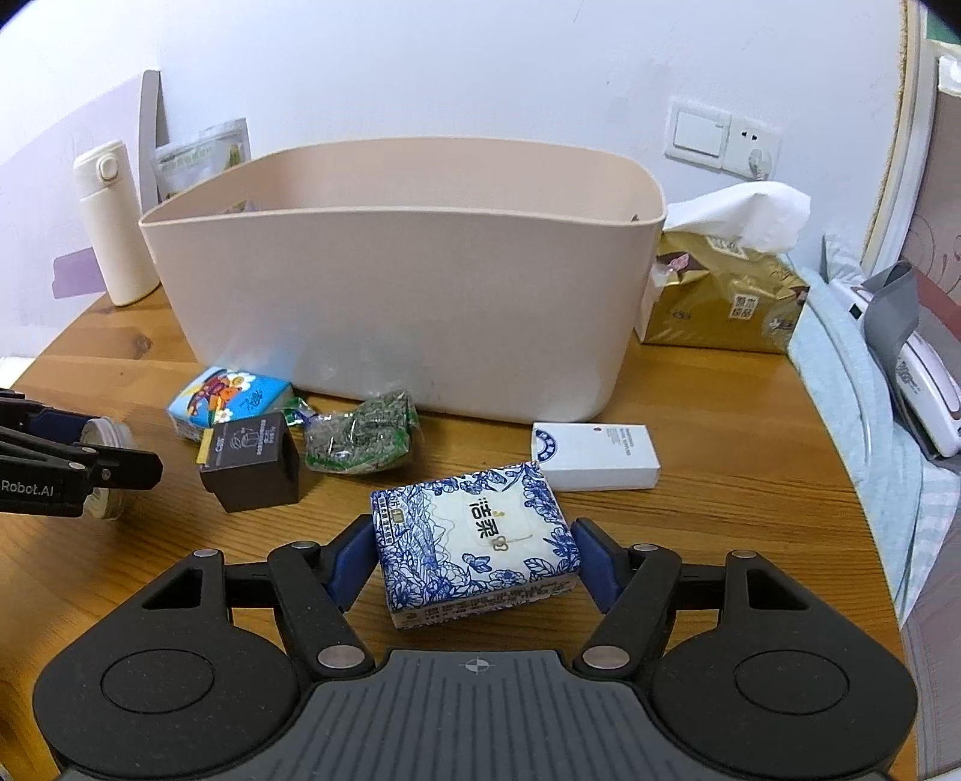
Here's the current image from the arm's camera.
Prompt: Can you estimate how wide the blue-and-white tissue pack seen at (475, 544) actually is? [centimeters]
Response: 5.7 cm

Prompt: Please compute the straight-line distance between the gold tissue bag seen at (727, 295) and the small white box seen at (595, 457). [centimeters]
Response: 16.5 cm

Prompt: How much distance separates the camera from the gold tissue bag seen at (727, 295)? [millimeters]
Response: 262 mm

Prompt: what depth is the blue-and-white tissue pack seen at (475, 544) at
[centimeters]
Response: 12.7 cm

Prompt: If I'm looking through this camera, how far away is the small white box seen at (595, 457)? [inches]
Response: 8.1 in

